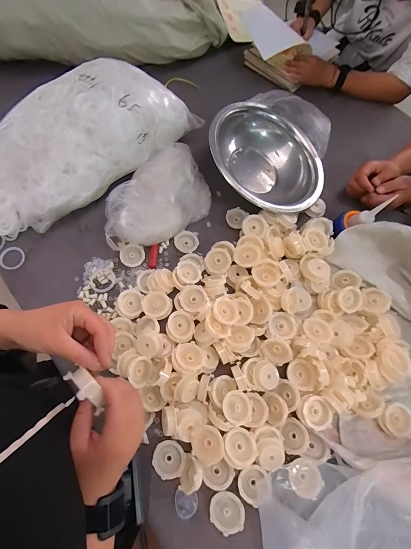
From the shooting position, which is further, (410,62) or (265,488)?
(410,62)

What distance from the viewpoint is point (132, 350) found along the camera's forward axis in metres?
0.531

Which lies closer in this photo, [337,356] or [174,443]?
[174,443]

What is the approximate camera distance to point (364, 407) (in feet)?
1.896

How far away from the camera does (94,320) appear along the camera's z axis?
0.303 m

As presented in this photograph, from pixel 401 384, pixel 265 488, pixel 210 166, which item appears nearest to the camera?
pixel 265 488

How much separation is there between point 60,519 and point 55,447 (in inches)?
2.63

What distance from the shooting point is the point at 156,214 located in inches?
24.16

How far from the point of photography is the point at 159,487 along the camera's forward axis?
0.493 meters

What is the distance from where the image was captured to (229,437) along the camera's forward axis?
0.517m

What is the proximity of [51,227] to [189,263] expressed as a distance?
332 mm

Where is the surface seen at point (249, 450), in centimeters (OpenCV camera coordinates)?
(6.7, 29.5, 51.6)

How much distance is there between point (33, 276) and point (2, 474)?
0.403 meters

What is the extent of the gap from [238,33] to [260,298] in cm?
93.5

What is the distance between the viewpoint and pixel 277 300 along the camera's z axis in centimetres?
61.5

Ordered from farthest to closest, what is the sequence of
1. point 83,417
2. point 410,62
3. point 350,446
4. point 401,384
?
point 410,62
point 401,384
point 350,446
point 83,417

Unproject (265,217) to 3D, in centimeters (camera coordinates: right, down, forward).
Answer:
(12.7, -13.4, 66.6)

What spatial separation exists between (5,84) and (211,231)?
31.47 inches

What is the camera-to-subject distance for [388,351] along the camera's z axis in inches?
22.94

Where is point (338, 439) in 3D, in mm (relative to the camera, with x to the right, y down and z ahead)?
(226, 287, 559)

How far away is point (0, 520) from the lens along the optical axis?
285 mm

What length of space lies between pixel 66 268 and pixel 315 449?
0.606 m

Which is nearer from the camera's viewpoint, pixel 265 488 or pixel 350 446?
pixel 265 488
